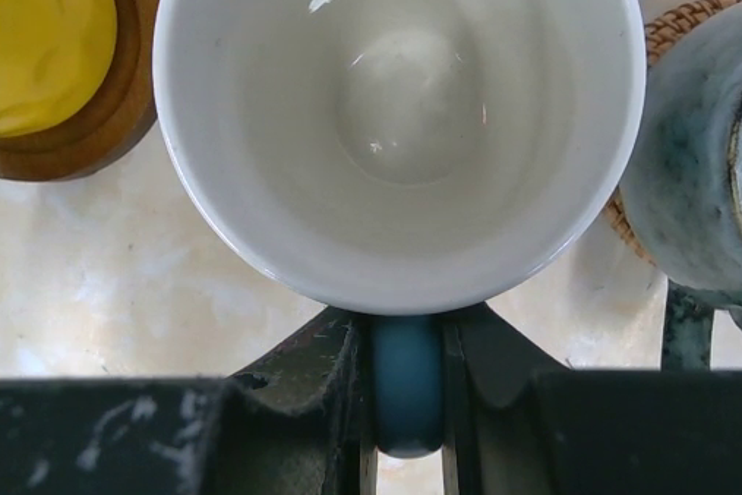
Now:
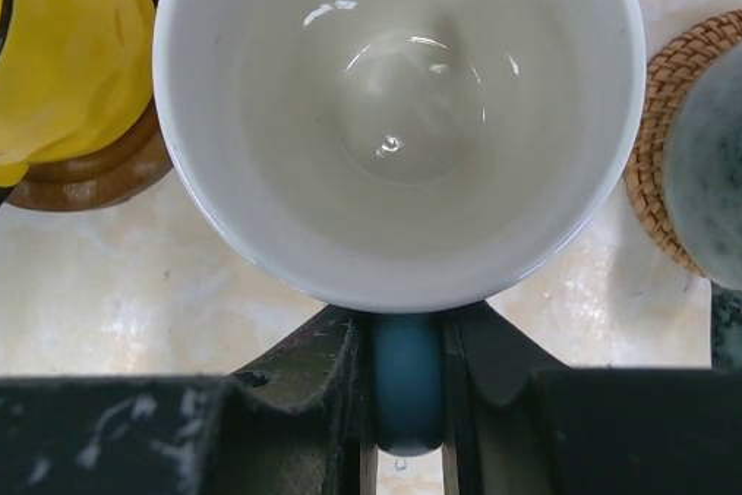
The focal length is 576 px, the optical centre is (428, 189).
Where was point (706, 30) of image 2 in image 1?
[677, 16]
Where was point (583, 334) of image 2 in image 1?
[540, 327]
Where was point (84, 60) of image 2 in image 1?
[27, 27]
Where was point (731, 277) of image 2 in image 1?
[675, 269]
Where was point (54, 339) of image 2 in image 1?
[20, 306]
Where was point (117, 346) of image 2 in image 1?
[80, 316]
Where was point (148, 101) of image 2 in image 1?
[104, 75]
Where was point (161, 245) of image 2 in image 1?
[124, 218]
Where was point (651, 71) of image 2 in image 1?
hidden
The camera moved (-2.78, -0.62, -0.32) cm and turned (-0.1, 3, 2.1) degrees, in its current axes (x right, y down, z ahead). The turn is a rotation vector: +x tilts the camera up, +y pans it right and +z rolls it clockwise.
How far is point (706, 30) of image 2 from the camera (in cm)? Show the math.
In image 1: (677, 16)
Lens distortion: small
Corrected for the turn = (677, 16) rotated by (0.1, -3, -2.1) degrees = (636, 10)
Parallax in x = 636 - 706 = -70 px
Pixels from centre = 636 - 428 = 208 px
Depth = (focal length * move right - pixels from centre * move ahead) / parallax = (576 * (-2.78) - 208 * (-0.32)) / (-70) = (-1601.28 - (-66.56)) / (-70) = -1534.72 / (-70) = 21.9 cm
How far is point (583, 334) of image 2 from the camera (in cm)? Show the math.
In image 1: (540, 327)
Lens distortion: small
Corrected for the turn = (540, 327) rotated by (0.1, -3, -2.1) degrees = (514, 321)
Parallax in x = 514 - 583 = -69 px
Pixels from centre = 514 - 428 = 86 px
Depth = (focal length * move right - pixels from centre * move ahead) / parallax = (576 * (-2.78) - 86 * (-0.32)) / (-69) = (-1601.28 - (-27.52)) / (-69) = -1573.76 / (-69) = 22.8 cm
